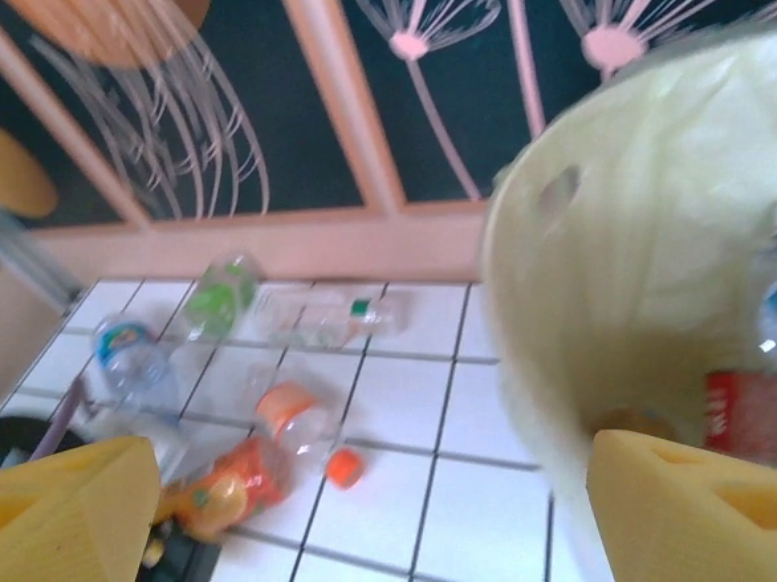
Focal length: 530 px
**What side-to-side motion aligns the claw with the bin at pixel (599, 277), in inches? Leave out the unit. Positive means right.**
5.6

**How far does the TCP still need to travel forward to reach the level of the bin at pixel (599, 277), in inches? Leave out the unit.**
8.4

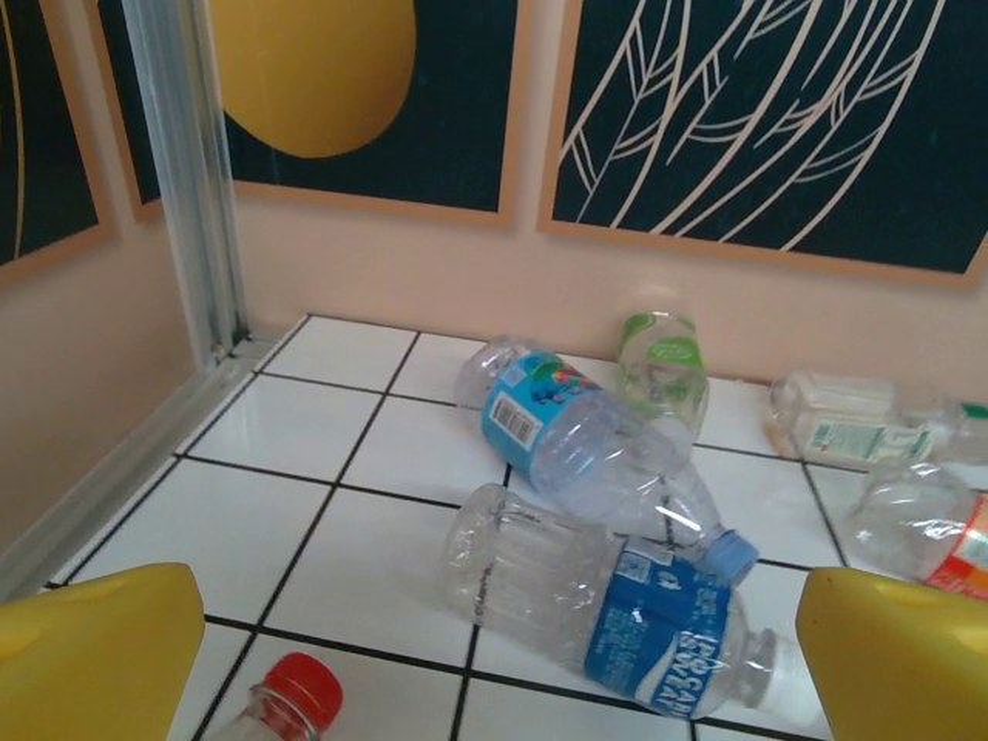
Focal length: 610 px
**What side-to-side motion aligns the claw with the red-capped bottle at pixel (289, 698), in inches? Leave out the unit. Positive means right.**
-2.9

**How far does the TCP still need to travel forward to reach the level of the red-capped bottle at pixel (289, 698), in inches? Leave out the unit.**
2.8

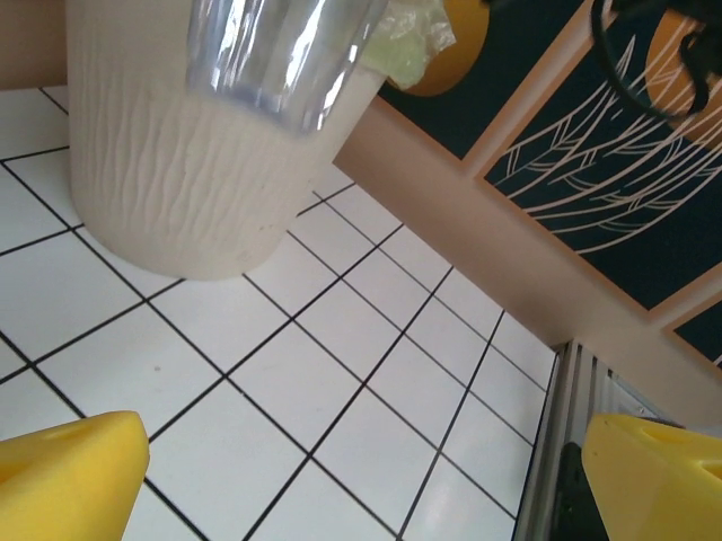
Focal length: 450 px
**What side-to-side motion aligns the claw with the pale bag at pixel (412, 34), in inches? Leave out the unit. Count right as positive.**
1.2

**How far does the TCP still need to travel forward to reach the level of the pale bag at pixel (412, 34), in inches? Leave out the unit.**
9.5

